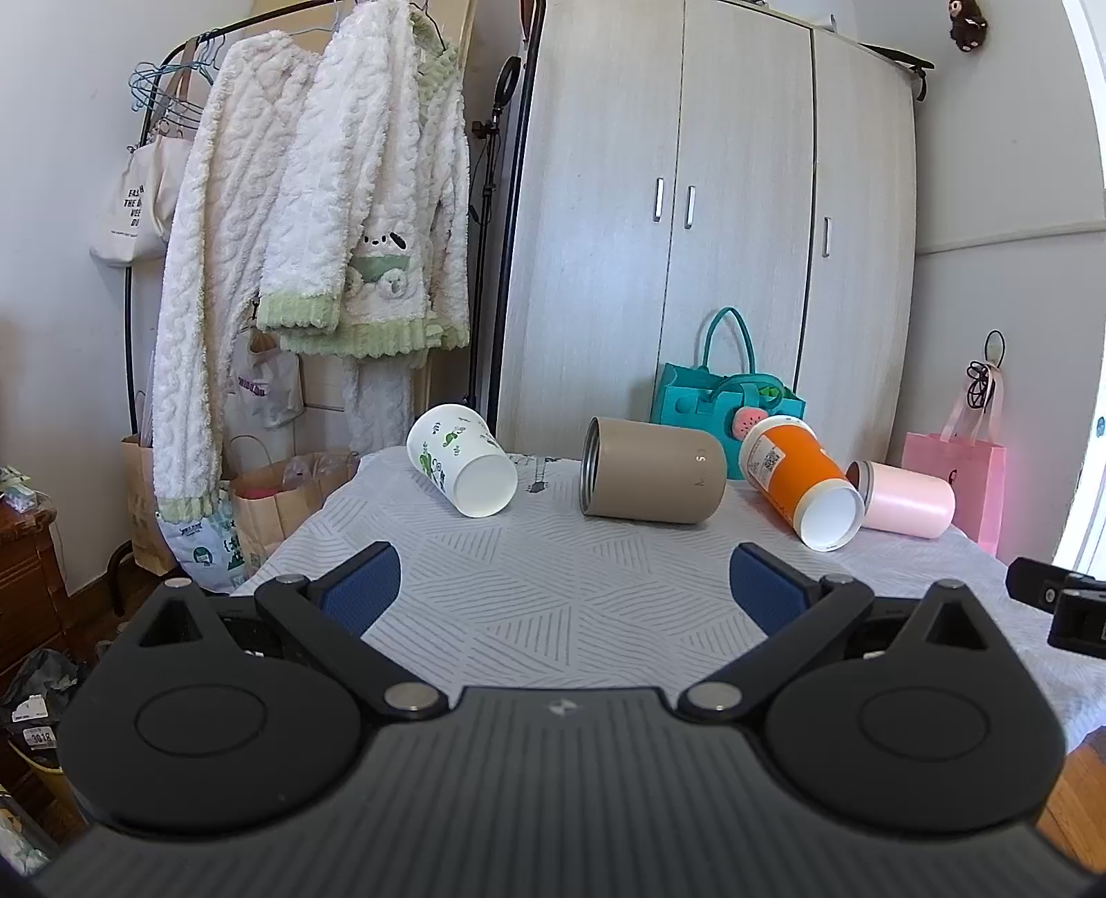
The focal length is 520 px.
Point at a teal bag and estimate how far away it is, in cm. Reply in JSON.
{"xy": [692, 397], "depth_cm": 92.9}
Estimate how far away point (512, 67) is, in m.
1.049
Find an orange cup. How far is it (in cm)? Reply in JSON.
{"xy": [781, 459], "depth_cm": 41.9}
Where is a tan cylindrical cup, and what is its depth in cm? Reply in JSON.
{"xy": [639, 472], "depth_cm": 36.5}
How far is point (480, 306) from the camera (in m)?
1.231
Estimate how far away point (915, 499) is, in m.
0.390
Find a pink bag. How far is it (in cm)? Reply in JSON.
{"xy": [973, 465], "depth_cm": 78.3}
